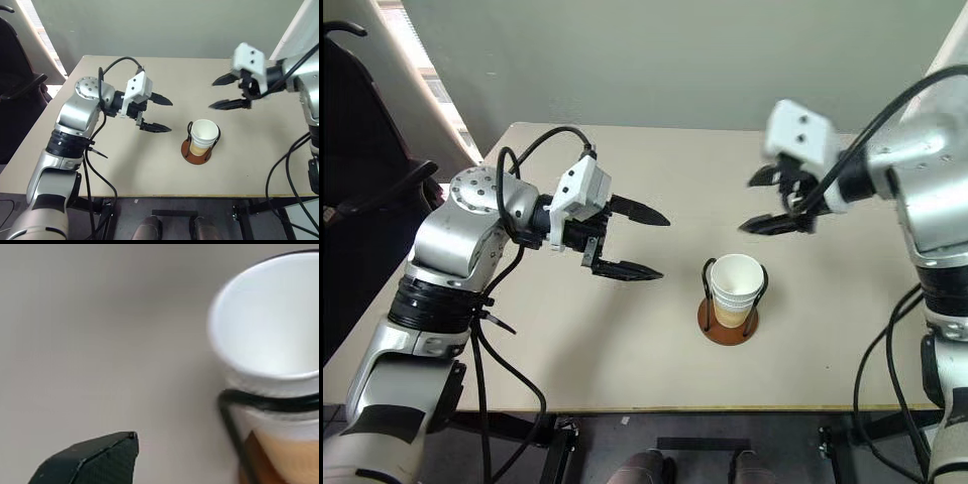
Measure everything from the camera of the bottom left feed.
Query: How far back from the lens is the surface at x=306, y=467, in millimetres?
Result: 224 mm
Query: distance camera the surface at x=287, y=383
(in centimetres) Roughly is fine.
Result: 17 cm
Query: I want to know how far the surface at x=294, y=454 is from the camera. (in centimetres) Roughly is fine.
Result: 21 cm
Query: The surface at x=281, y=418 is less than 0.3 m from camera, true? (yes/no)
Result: Yes
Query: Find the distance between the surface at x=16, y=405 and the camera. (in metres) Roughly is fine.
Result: 0.40 m
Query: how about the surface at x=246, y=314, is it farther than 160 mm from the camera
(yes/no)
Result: Yes
